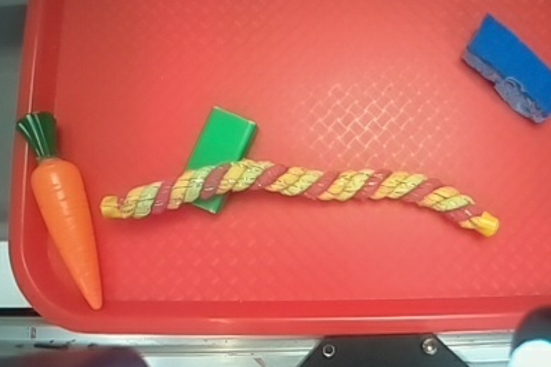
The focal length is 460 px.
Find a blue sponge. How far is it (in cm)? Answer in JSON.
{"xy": [514, 66], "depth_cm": 28.1}
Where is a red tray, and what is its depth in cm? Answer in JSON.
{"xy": [271, 20], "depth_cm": 29.7}
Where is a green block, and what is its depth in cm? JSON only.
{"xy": [221, 144], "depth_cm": 27.4}
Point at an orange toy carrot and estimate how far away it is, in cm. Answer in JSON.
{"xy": [66, 228], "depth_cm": 26.3}
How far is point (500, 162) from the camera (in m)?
0.29
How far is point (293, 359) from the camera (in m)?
0.27
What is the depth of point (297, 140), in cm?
29.0
